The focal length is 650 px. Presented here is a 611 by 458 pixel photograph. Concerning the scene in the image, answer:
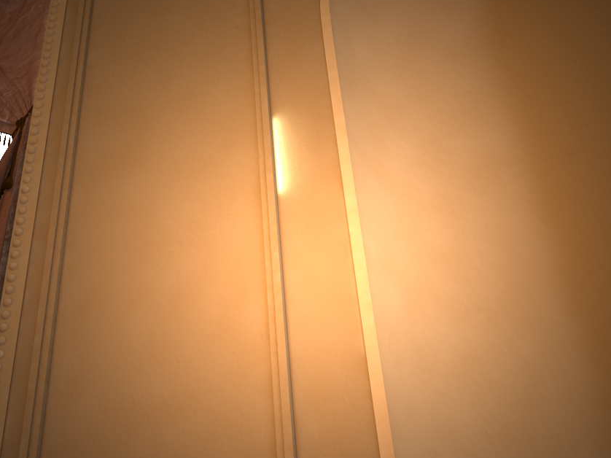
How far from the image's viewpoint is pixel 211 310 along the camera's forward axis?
1.63 metres

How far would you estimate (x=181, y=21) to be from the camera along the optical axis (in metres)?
2.26

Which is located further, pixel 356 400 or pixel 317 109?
pixel 317 109

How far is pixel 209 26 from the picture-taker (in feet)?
7.19

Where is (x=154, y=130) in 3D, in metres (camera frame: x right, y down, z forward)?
(-0.47, -0.30, 2.03)

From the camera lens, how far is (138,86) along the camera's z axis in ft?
7.06

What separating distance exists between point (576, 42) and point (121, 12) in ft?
5.08

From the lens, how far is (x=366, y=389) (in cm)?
137

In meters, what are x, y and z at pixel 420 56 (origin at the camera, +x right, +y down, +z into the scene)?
(0.38, -0.57, 2.18)

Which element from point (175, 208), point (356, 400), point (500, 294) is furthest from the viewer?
point (175, 208)

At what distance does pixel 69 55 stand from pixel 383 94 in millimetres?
1131

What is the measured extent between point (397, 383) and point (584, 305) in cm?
59

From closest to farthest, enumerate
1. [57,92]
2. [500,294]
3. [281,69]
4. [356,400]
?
[356,400] < [500,294] < [281,69] < [57,92]

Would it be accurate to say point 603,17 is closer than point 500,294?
No

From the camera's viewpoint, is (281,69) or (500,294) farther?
(281,69)

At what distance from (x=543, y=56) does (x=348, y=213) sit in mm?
931

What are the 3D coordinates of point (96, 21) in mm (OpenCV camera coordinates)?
(-754, -747, 2385)

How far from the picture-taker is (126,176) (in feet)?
6.43

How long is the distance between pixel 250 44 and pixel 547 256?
3.62 ft

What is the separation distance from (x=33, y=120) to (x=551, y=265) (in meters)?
1.68

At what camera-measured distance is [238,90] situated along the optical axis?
1.99 metres

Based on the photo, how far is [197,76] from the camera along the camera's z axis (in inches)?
82.3

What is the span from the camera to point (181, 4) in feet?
7.56
